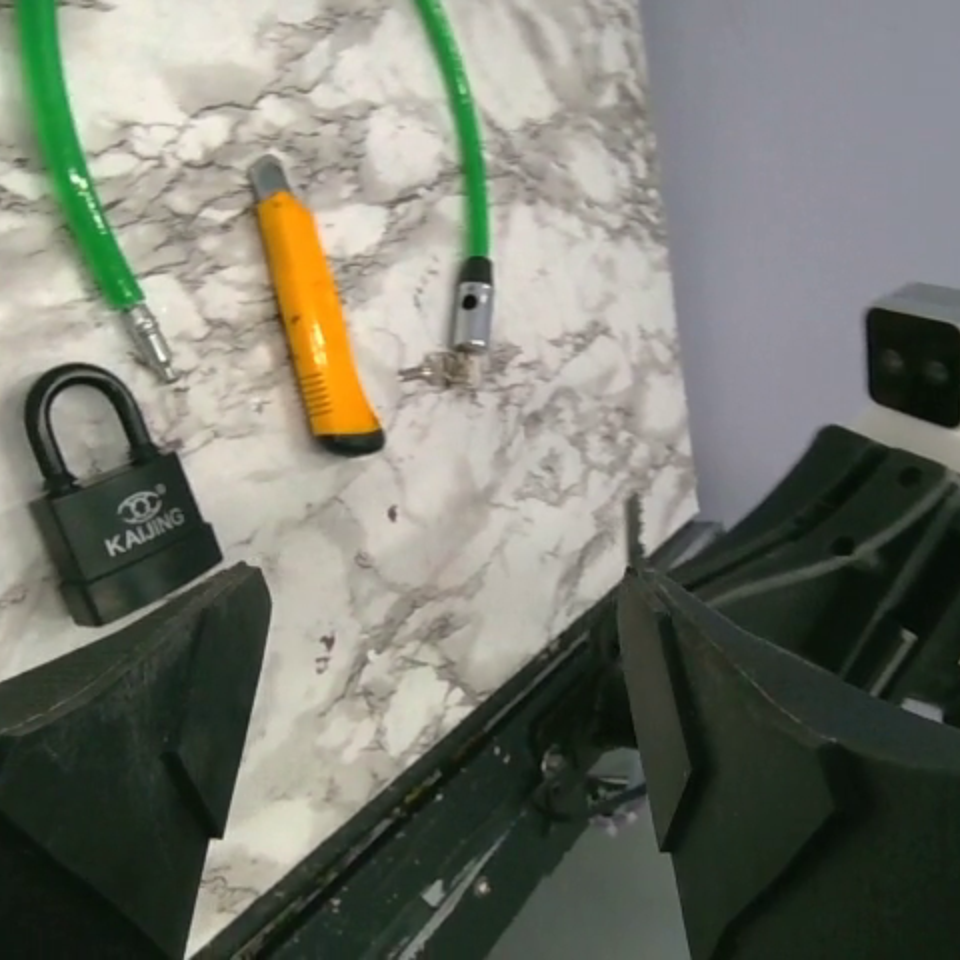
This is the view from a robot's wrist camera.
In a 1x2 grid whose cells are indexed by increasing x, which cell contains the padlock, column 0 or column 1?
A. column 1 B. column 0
B
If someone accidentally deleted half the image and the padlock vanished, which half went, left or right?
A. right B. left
B
